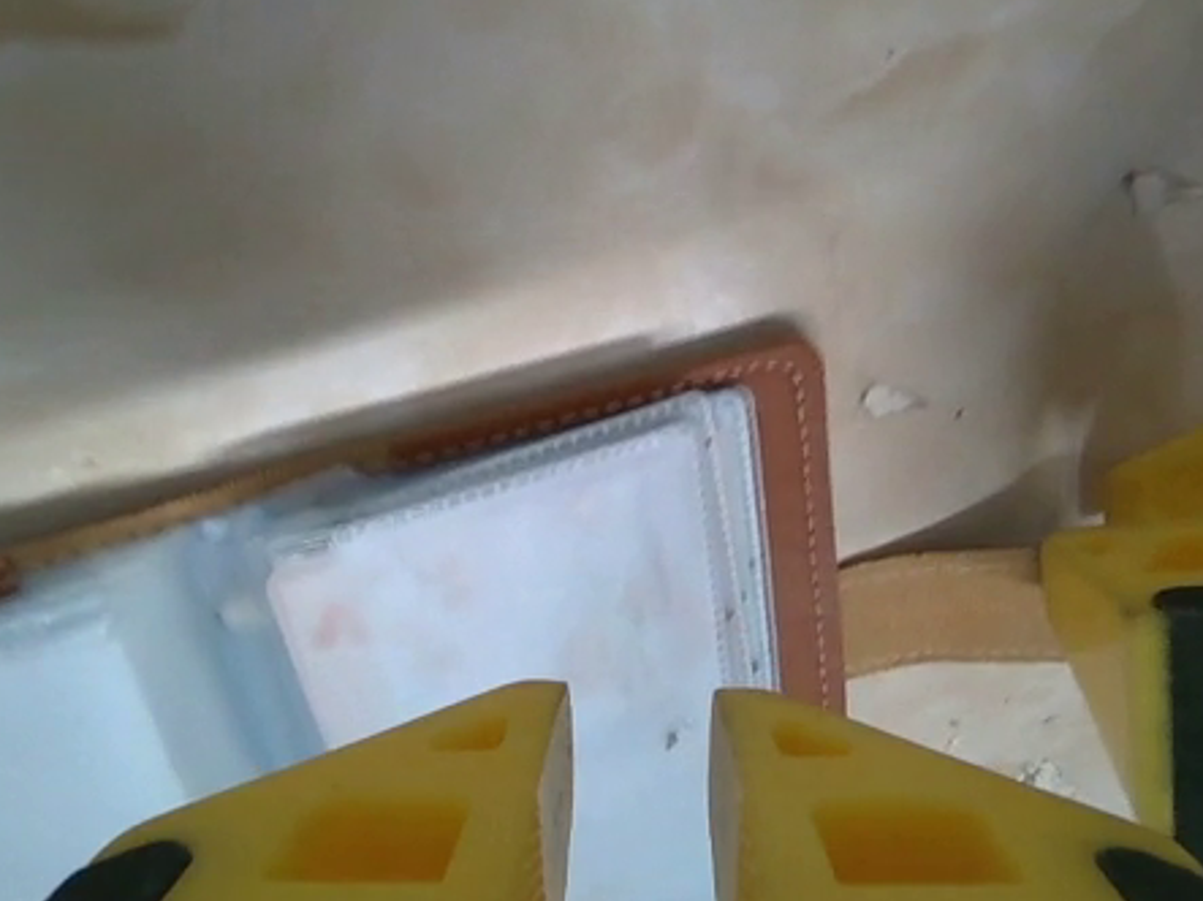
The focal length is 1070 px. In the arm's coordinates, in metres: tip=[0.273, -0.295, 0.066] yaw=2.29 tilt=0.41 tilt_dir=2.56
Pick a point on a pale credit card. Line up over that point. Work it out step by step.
Pale credit card: pixel (517, 595)
Where the gripper would land: (513, 522)
Gap right in the picture ≈ 0.000 m
Gap up in the picture ≈ -0.011 m
Picture right, in the arm's axes = (cos(yaw), sin(yaw)) = (cos(2.29), sin(2.29)) = (-0.659, 0.752)
Picture up, in the arm's axes = (-sin(yaw), cos(yaw)) = (-0.752, -0.659)
Move = gap right · picture right + gap up · picture up = 0.000 · (-0.659, 0.752) + (-0.011) · (-0.752, -0.659) = (0.008, 0.007) m
Target = tip + move = (0.273, -0.295) + (0.008, 0.007) = (0.281, -0.288) m
Distance to move = √(0.008² + 0.007²) = 0.011 m
Lined up before the move (within 0.02 m)? 0.011 < 0.02, so yes
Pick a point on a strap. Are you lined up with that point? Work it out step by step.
Strap: pixel (951, 617)
Where the gripper would land: (513, 522)
Gap right in the picture ≈ 0.075 m
Gap up in the picture ≈ -0.038 m
Picture right, in the arm's axes = (cos(yaw), sin(yaw)) = (cos(2.29), sin(2.29)) = (-0.659, 0.752)
Picture up, in the arm's axes = (-sin(yaw), cos(yaw)) = (-0.752, -0.659)
Move = gap right · picture right + gap up · picture up = 0.075 · (-0.659, 0.752) + (-0.038) · (-0.752, -0.659) = (-0.021, 0.081) m
Target = tip + move = (0.273, -0.295) + (-0.021, 0.081) = (0.252, -0.214) m
Distance to move = √((-0.021)² + 0.081²) = 0.084 m
Lined up (within 0.02 m)? 0.084 ≥ 0.02, so no
